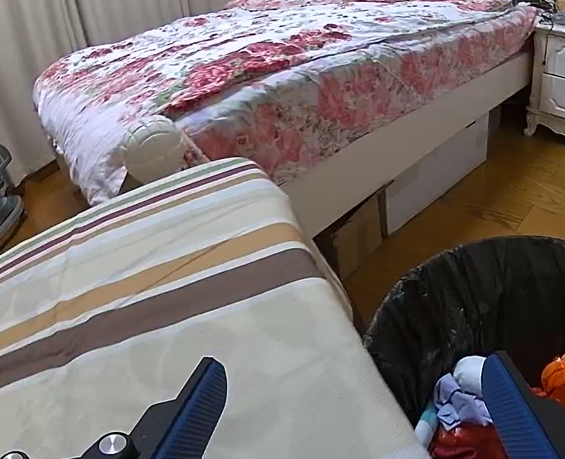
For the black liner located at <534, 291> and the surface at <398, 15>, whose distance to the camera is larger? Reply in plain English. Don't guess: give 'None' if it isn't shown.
Of the two, the black liner located at <534, 291> and the surface at <398, 15>, the farther is the surface at <398, 15>.
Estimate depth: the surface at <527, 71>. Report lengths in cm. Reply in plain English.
The camera sees the surface at <527, 71> at a depth of 140 centimeters.
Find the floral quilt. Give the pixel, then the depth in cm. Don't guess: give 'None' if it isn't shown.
<283, 78>, 68 centimeters
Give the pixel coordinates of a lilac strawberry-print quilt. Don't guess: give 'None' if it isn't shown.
None
